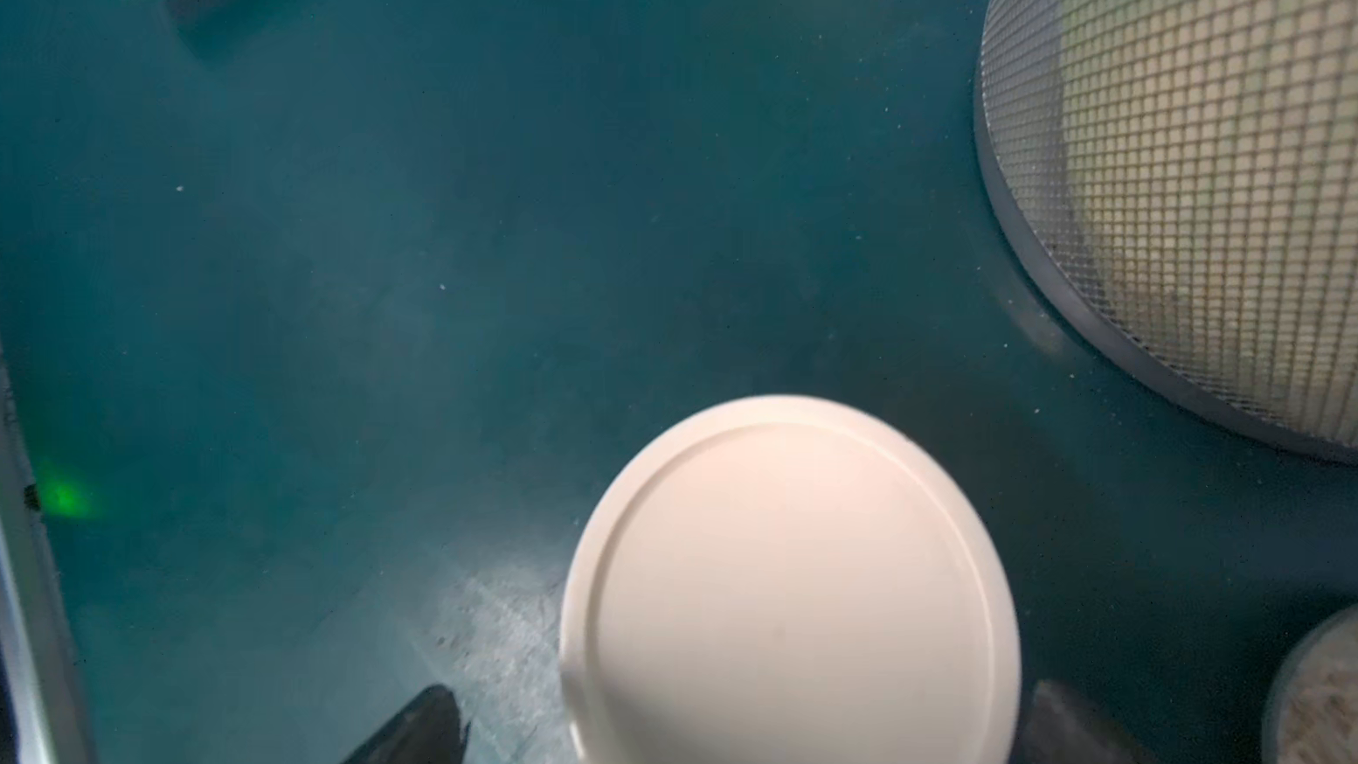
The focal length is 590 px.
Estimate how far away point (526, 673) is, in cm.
17.9
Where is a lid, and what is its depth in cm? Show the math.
Position in the image: (791, 647)
Edges: (561, 659), (1019, 659)
Size in pixels = 1019 − 561 = 458 px
True size ≈ 7.9 cm
Distance from the camera = focal length × true size ÷ size in pixels = 590 × 7.9 ÷ 458 = 10.2 cm
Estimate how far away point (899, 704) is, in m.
0.100
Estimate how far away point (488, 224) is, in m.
0.222
